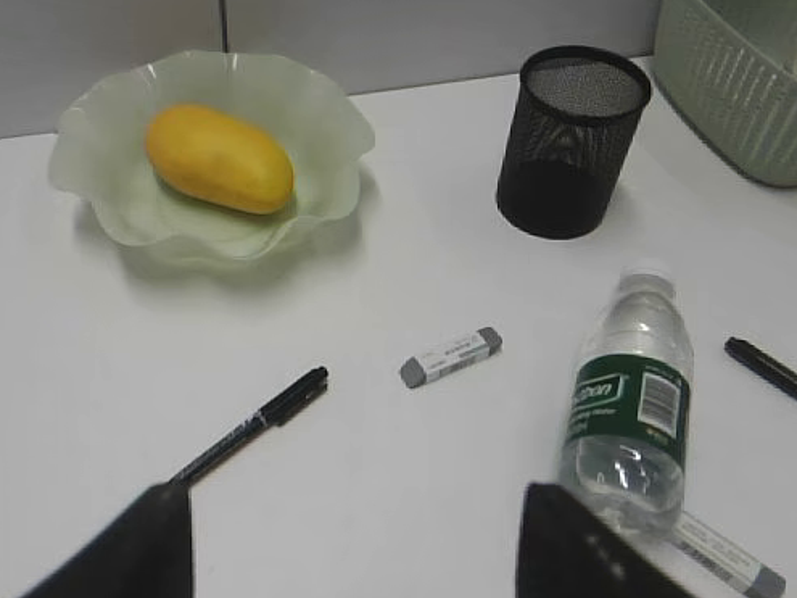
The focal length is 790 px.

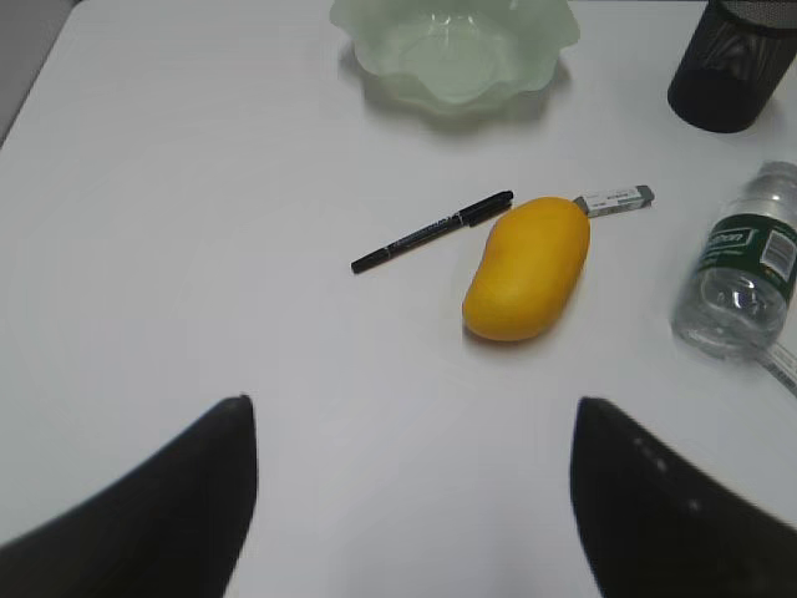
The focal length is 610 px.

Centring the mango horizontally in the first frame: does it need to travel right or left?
right
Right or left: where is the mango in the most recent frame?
right
